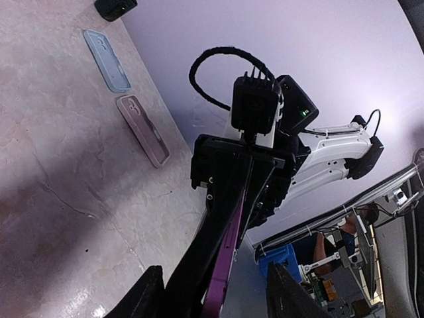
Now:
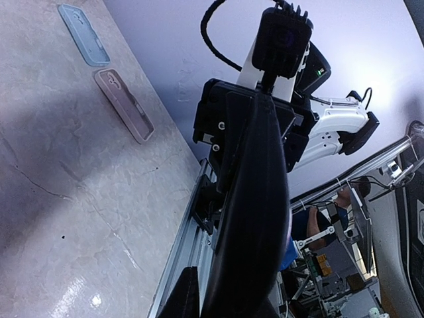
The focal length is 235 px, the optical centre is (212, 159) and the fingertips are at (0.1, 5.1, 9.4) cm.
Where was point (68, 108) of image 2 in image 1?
[93, 133]
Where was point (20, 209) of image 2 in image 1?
[50, 223]
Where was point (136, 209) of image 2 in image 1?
[151, 228]
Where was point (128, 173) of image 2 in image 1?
[144, 195]
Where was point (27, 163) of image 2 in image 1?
[57, 183]
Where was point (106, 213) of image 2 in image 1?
[125, 231]
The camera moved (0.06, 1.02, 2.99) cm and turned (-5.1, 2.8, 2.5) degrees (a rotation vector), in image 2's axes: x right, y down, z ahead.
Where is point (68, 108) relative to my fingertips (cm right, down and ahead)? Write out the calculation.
In image 1: (93, 133)
Lens distortion: too large to triangulate
Estimated depth ≈ 25.4 cm
Right of the camera ≈ -18.3 cm
Down from the camera ≈ -6.4 cm
Offset = (right, down, depth) - fingertips = (-18.3, -6.4, 25.4) - (0.1, 5.1, 9.4) = (-18.4, -11.5, 16.0) cm
Is that point where the fingertips would close? no
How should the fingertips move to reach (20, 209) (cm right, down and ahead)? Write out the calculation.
In image 1: (50, 223)
Lens distortion: too large to triangulate
Estimated depth ≈ 14.2 cm
Right of the camera ≈ -15.6 cm
Down from the camera ≈ 4.0 cm
Offset = (right, down, depth) - fingertips = (-15.6, 4.0, 14.2) - (0.1, 5.1, 9.4) = (-15.7, -1.1, 4.8) cm
Is that point where the fingertips would close? no
